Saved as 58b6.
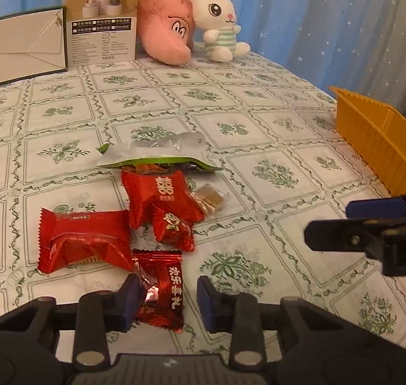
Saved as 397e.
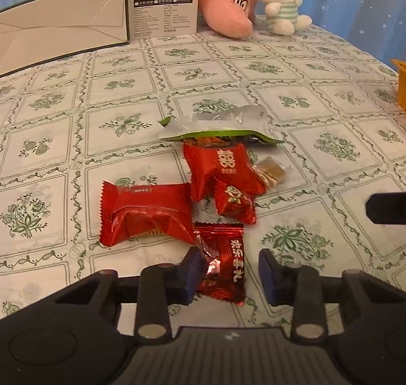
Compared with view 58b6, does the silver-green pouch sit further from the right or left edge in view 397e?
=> Left
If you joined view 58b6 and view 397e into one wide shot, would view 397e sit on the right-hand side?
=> No
